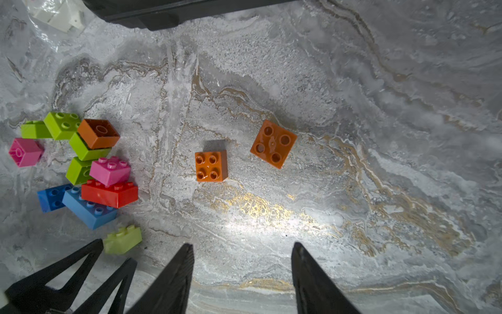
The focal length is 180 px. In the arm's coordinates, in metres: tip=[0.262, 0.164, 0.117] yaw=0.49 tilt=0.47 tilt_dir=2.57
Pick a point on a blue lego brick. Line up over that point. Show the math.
Blue lego brick: pixel (95, 214)
Going straight down, the gripper lands at: (267, 196)
Gap right in the image ≈ -0.229 m
Gap up in the image ≈ -0.033 m
Image right, in the arm's axes = (cos(yaw), sin(yaw)) = (cos(0.49), sin(0.49)) = (0.882, 0.471)
Image up, in the arm's axes = (-sin(yaw), cos(yaw)) = (-0.471, 0.882)
Move = gap right × image right + gap up × image up = -0.229 × (0.882, 0.471) + (-0.033) × (-0.471, 0.882) = (-0.186, -0.137) m
New position = tip + move = (0.262, 0.164) + (-0.186, -0.137) = (0.076, 0.027) m
Distance to move = √((-0.186)² + (-0.137)²) = 0.231 m
Lined up to begin with (within 0.02 m)? 0.231 ≥ 0.02, so no
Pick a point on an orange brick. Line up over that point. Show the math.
Orange brick: pixel (274, 142)
Going straight down, the gripper lands at: (267, 196)
Gap right in the image ≈ 0.010 m
Gap up in the image ≈ 0.057 m
Image right, in the arm's axes = (cos(yaw), sin(yaw)) = (cos(0.49), sin(0.49)) = (0.882, 0.471)
Image up, in the arm's axes = (-sin(yaw), cos(yaw)) = (-0.471, 0.882)
Move = gap right × image right + gap up × image up = 0.010 × (0.882, 0.471) + 0.057 × (-0.471, 0.882) = (-0.018, 0.055) m
New position = tip + move = (0.262, 0.164) + (-0.018, 0.055) = (0.244, 0.219) m
Distance to move = √((-0.018)² + 0.055²) = 0.058 m
Lined up to begin with (within 0.02 m)? 0.058 ≥ 0.02, so no
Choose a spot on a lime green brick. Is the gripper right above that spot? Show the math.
Lime green brick: pixel (61, 123)
Going straight down, the gripper lands at: (267, 196)
Gap right in the image ≈ -0.277 m
Gap up in the image ≈ 0.081 m
Image right, in the arm's axes = (cos(yaw), sin(yaw)) = (cos(0.49), sin(0.49)) = (0.882, 0.471)
Image up, in the arm's axes = (-sin(yaw), cos(yaw)) = (-0.471, 0.882)
Move = gap right × image right + gap up × image up = -0.277 × (0.882, 0.471) + 0.081 × (-0.471, 0.882) = (-0.282, -0.059) m
New position = tip + move = (0.262, 0.164) + (-0.282, -0.059) = (-0.020, 0.105) m
Distance to move = √((-0.282)² + (-0.059)²) = 0.288 m
Lined up (within 0.02 m)? 0.288 ≥ 0.02, so no
